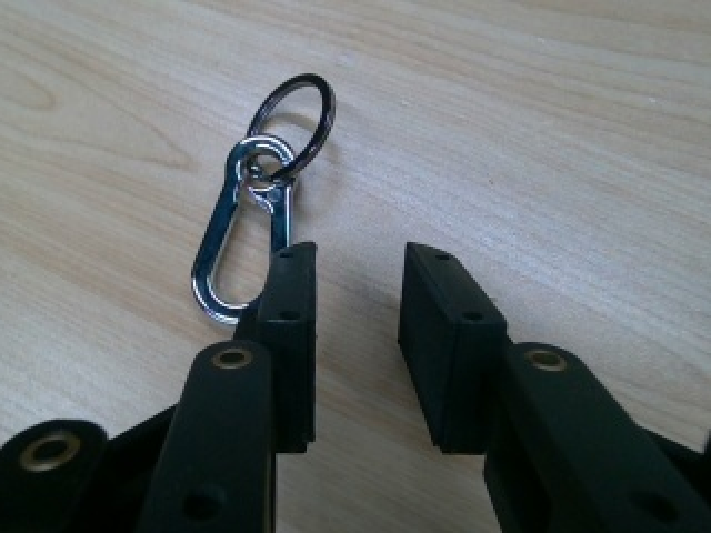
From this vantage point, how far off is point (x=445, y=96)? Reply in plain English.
13 centimeters.
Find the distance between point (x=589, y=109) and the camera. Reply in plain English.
Looks like 13 centimeters.
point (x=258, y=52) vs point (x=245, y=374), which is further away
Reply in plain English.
The farther one is point (x=258, y=52).
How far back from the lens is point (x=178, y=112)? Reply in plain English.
Maybe 13 centimeters.
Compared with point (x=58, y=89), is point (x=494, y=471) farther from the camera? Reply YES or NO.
NO.
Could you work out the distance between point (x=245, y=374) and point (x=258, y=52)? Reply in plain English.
My estimate is 11 centimeters.
